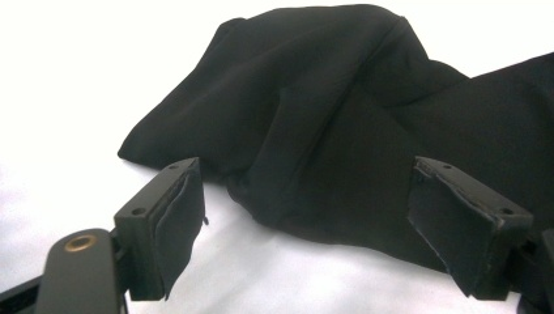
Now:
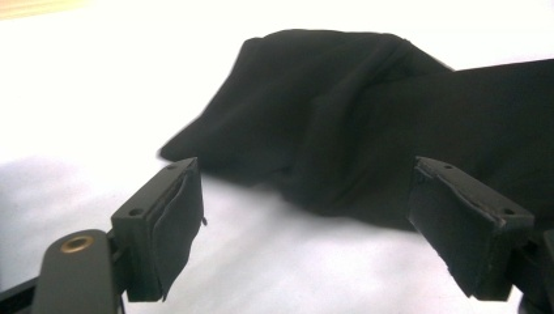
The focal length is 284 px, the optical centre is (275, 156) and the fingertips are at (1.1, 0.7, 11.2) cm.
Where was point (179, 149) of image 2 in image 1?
[136, 146]
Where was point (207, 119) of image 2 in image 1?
[167, 111]
